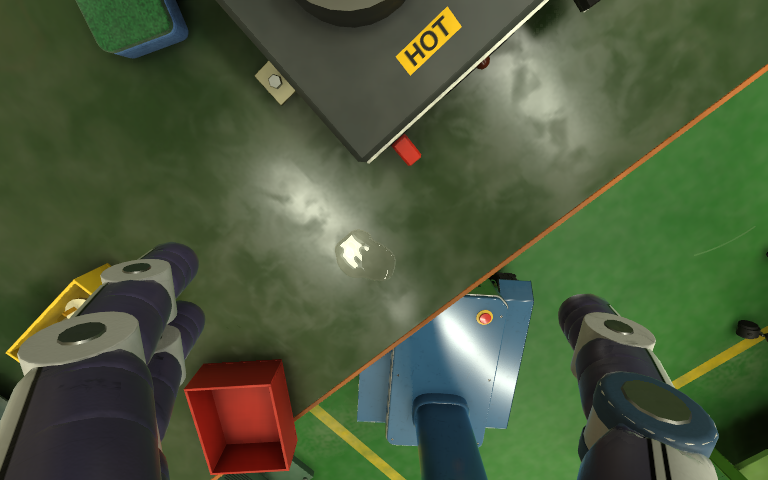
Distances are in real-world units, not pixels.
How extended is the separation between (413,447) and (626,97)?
5.144ft

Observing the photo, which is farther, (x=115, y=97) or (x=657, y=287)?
(x=657, y=287)

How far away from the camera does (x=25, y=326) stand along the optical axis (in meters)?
0.369

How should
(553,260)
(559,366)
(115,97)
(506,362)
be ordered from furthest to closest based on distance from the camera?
1. (559,366)
2. (553,260)
3. (506,362)
4. (115,97)

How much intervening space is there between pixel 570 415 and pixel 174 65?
172.9 centimetres

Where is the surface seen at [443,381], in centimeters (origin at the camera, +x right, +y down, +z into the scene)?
(18.2, 43.3, 103.8)

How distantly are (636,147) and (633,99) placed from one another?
0.139 ft

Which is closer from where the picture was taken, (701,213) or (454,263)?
(454,263)

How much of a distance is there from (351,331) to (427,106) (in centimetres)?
24.9

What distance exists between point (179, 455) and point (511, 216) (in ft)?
1.615

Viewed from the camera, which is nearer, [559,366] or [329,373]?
[329,373]

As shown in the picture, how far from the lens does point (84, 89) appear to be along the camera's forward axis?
0.295m

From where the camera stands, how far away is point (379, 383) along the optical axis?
1.122 m

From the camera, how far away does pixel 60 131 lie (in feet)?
1.004

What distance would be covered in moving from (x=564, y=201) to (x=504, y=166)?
0.070 m

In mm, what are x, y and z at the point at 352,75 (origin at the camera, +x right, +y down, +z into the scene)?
(-20, -102, 210)

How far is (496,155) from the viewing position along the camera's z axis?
0.313 metres

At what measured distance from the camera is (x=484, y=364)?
1.021m

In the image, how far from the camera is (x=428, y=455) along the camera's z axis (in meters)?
0.863

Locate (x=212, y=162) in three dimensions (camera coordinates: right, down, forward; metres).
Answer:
(-0.159, -0.072, 0.314)

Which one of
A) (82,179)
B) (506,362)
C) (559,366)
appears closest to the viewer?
(82,179)

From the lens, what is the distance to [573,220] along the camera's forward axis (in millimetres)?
1158

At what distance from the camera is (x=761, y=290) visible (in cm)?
124.1
